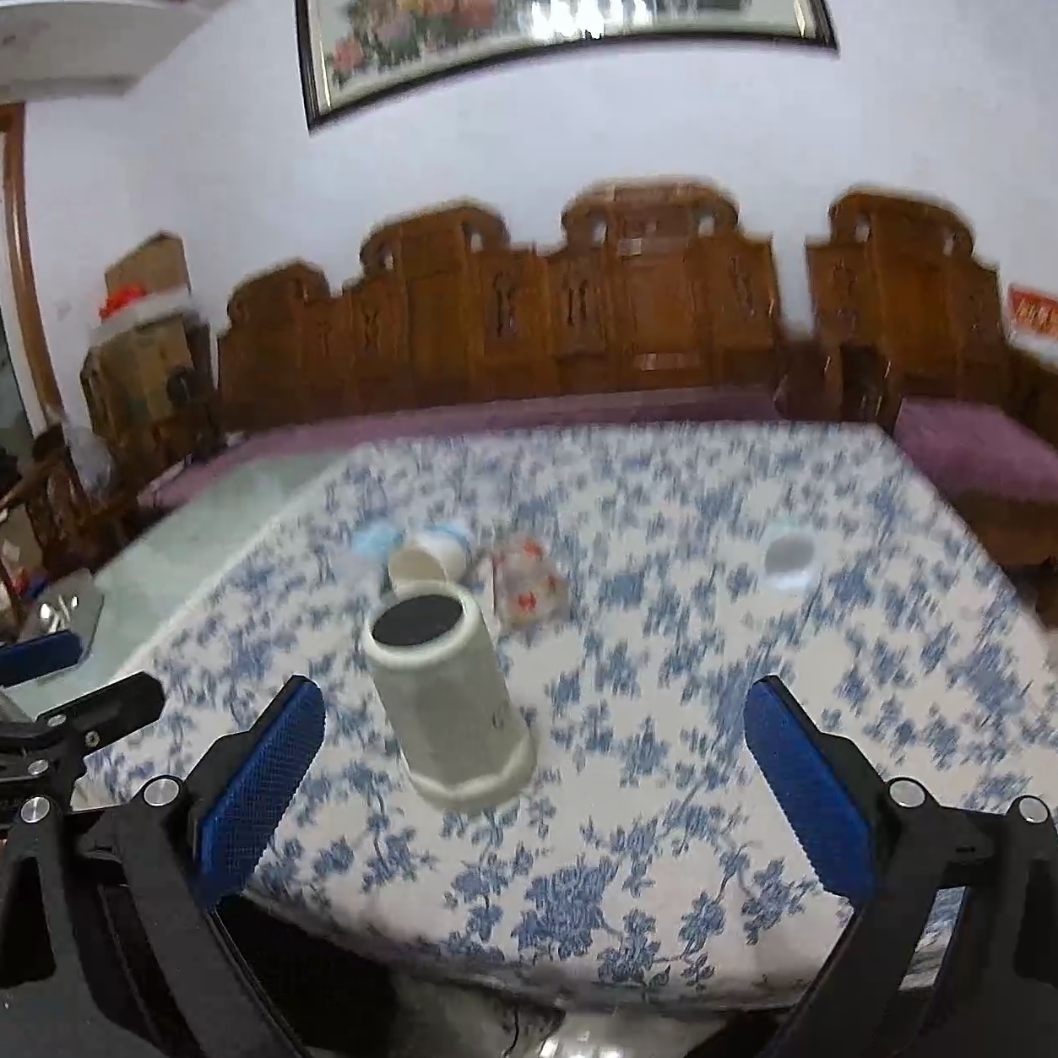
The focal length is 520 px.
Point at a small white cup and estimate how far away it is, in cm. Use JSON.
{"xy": [436, 553], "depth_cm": 49.3}
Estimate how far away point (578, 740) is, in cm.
34.8
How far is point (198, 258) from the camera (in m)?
1.713
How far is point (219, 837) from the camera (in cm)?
6.2
